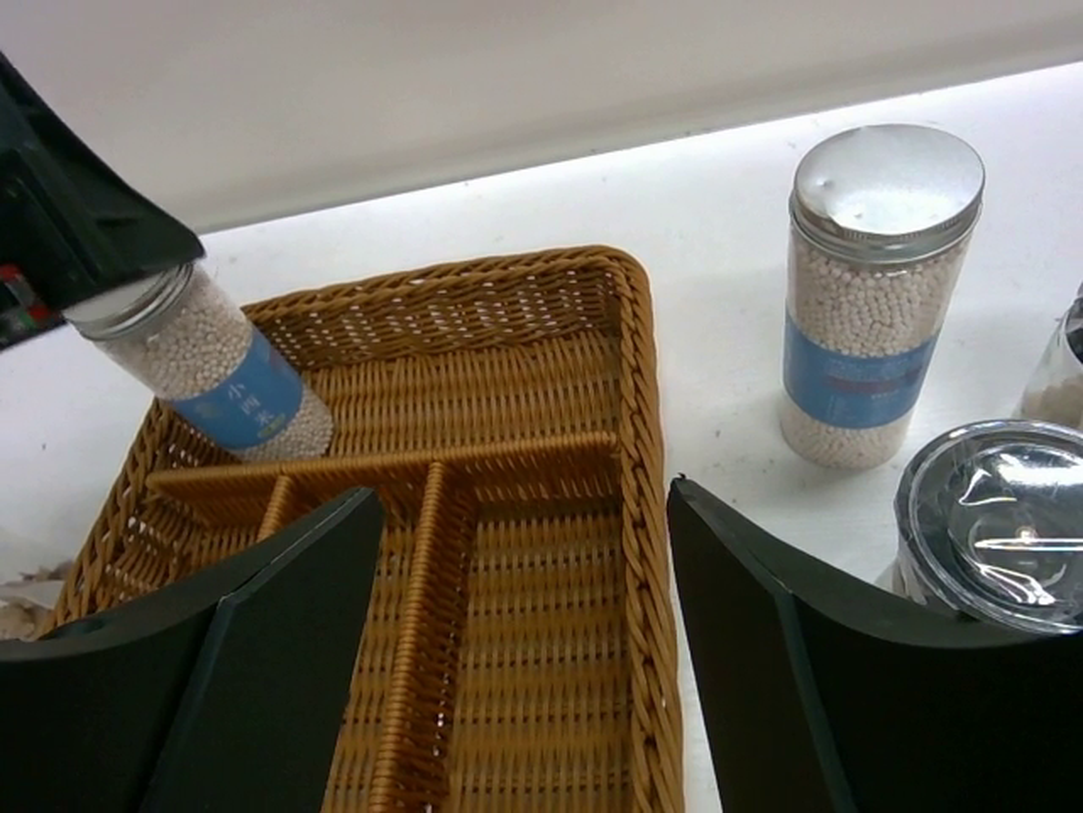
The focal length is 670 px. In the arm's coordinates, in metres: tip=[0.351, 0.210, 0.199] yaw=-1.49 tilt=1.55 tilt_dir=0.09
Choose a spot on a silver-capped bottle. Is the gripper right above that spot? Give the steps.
Silver-capped bottle: at (208, 371)
Spot straight below the gripper: (622, 662)
Error right in the image ≈ -0.180 m
Error up in the image ≈ 0.137 m
Image right, in the arm's axes = (cos(yaw), sin(yaw)) = (cos(-1.49), sin(-1.49)) = (0.081, -0.997)
Image up, in the arm's axes = (-sin(yaw), cos(yaw)) = (0.997, 0.081)
Move = error right * image right + error up * image up = -0.180 * (0.081, -0.997) + 0.137 * (0.997, 0.081) = (0.122, 0.191) m
Goal = tip + move = (0.351, 0.210) + (0.122, 0.191) = (0.473, 0.401) m
Length of the move = sqrt(0.122^2 + 0.191^2) = 0.227 m
Lined up (within 0.02 m)? 0.227 >= 0.02, so no
